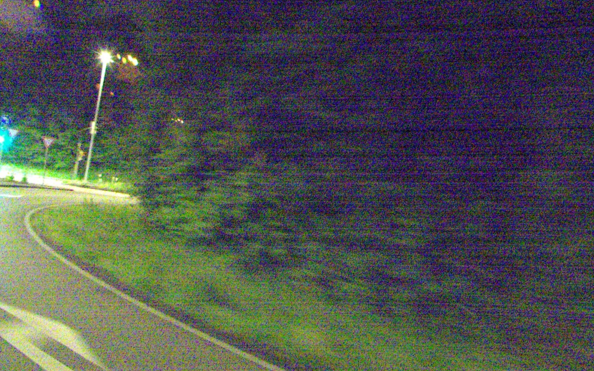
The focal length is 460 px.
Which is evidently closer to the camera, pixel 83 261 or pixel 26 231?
pixel 83 261

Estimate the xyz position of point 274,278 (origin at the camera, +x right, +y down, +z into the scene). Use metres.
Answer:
(-0.46, 1.81, 9.29)

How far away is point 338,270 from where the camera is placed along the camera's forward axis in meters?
8.27

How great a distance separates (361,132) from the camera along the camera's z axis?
32.9 ft

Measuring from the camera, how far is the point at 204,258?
11.1m

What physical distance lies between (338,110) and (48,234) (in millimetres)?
7600

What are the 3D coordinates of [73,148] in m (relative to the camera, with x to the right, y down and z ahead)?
(-25.76, -4.11, 53.33)

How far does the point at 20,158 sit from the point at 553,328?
189ft

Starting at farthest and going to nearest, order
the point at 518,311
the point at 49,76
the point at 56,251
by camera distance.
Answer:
the point at 49,76, the point at 56,251, the point at 518,311

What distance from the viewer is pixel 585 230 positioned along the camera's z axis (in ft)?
22.1

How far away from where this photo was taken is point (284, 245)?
907cm

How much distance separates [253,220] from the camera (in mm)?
11027

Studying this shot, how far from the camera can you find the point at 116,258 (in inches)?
324

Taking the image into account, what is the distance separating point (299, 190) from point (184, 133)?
4419 millimetres

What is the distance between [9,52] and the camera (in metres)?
54.5

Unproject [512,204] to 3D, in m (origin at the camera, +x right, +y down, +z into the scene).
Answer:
(4.17, 0.35, 8.92)

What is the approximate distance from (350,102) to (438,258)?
3.93 metres

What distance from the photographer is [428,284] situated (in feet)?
24.0

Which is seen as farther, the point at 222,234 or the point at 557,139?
the point at 222,234

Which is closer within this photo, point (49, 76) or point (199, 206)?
point (199, 206)

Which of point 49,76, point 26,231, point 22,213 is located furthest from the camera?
point 49,76

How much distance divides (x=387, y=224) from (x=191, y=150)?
6.21 metres

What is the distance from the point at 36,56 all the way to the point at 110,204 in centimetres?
4142
